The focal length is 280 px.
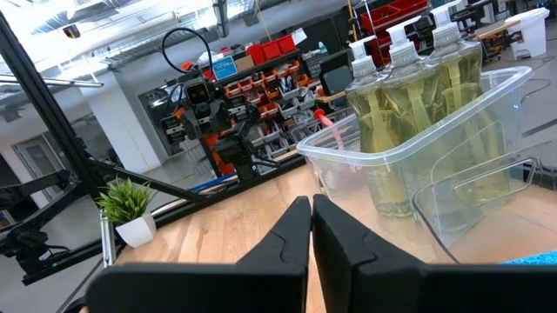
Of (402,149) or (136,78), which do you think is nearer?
(402,149)

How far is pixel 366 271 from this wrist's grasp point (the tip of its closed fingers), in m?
0.055

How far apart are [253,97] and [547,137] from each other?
7.268 ft

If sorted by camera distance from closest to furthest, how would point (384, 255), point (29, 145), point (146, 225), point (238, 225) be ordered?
point (384, 255), point (238, 225), point (146, 225), point (29, 145)

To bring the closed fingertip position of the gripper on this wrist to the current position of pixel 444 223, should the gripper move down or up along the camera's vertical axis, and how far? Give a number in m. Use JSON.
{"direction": "down", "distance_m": 0.054}

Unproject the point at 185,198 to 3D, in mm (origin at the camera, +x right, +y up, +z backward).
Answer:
(-253, -111, -754)

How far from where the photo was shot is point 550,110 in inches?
91.70

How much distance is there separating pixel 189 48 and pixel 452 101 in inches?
189.87

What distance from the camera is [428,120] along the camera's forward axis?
1.033 feet

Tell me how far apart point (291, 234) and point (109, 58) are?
18.543 feet

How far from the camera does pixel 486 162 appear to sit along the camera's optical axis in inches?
12.67

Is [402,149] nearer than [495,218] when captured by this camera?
Yes

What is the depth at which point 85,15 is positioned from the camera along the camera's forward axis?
11.972 feet

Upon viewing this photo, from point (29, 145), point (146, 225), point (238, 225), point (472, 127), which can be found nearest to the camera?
point (472, 127)

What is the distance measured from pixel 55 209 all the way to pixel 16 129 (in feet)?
16.853

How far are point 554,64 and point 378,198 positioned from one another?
4.388m

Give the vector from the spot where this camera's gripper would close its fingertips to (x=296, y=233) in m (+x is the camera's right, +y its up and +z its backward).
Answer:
(-0.006, -0.001, 0.037)

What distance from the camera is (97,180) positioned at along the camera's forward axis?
69.5 cm

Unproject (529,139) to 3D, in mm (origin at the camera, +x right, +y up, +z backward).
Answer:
(1862, 134, -2065)

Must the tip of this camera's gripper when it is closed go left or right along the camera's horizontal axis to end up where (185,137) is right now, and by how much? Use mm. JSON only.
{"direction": "left", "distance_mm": 213}

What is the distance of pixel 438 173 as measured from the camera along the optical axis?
281 millimetres

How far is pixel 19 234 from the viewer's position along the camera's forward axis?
69.5cm

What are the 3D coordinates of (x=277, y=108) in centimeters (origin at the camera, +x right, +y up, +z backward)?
(-2.2, 41.5, -236.4)

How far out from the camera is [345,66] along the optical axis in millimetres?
2373

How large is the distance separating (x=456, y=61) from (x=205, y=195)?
64.2cm

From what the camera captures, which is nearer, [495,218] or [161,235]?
[495,218]

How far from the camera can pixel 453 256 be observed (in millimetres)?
303
